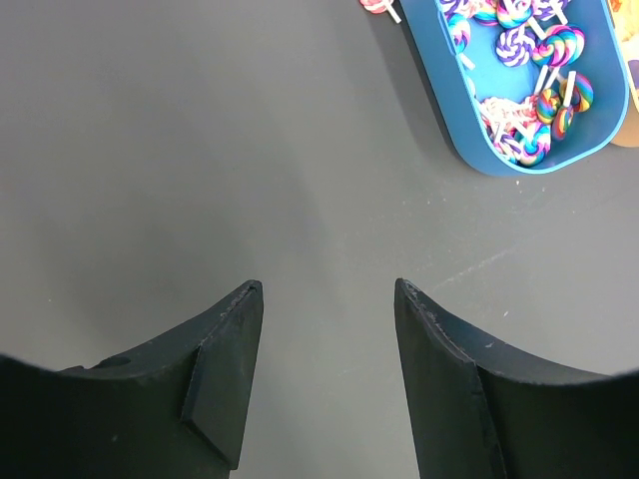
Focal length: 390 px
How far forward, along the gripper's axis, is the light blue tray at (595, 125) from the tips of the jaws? 135 millimeters along the approach axis.
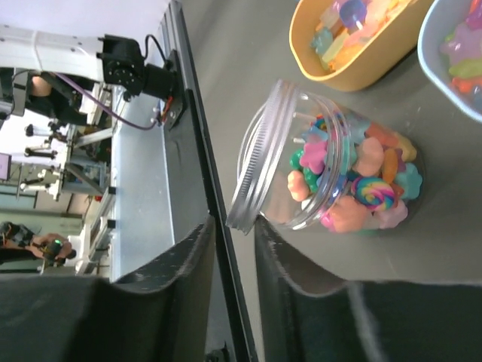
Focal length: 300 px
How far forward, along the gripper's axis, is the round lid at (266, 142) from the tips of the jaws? 24 millimeters along the approach axis.
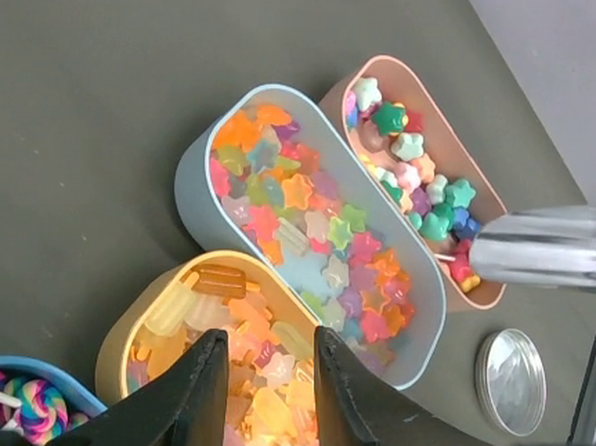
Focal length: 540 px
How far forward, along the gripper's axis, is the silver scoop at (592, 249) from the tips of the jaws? 134 millimeters along the approach axis.
